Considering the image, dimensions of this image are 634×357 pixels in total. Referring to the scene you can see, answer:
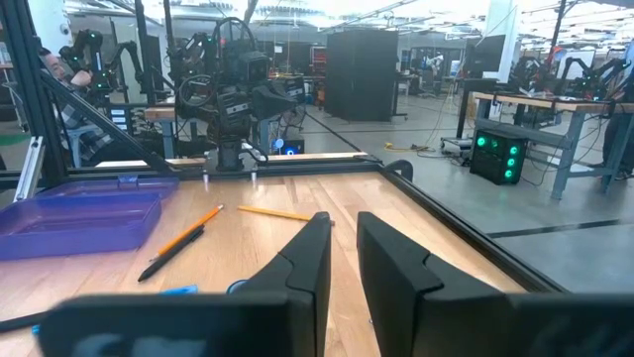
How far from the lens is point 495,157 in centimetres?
315.3

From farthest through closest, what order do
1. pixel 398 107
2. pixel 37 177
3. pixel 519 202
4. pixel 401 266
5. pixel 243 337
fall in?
pixel 398 107 > pixel 519 202 > pixel 37 177 > pixel 401 266 > pixel 243 337

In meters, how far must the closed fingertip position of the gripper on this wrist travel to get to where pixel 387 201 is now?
0.553

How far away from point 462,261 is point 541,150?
139.97 inches

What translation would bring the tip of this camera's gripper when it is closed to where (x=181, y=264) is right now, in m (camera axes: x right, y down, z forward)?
(-0.188, 0.096, 0.317)

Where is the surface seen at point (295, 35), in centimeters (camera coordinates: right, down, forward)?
(-29.2, -212.6, 477.9)

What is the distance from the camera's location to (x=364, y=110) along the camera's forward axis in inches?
198.13

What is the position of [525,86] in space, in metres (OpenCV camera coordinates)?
(2.051, -0.889, 3.108)

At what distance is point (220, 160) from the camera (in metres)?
0.745

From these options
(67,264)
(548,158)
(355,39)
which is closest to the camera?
(67,264)

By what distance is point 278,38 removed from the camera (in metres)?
4.747

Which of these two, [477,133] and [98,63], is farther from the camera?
[477,133]

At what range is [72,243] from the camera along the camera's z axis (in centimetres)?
42.9

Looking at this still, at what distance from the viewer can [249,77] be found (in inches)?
23.67

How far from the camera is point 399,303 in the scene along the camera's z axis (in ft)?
0.221

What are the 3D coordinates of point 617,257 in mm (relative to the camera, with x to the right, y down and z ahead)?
(1868, 490, 1969)

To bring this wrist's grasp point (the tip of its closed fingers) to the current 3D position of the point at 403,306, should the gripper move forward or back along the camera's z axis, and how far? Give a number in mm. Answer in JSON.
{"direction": "back", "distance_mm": 44}

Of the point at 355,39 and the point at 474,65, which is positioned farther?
the point at 355,39

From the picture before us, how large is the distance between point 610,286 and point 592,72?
199.9cm

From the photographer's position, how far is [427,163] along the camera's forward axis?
378.9cm

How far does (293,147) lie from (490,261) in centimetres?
231.6

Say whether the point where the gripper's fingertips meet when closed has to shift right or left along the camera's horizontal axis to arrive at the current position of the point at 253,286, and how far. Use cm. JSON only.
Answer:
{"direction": "left", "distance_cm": 2.2}

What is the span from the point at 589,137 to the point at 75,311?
170.70 inches

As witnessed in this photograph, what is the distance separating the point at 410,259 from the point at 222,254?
42.0 cm

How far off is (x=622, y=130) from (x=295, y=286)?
3.974 meters

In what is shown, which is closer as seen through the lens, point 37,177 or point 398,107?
point 37,177

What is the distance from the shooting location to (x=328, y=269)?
8.8 cm
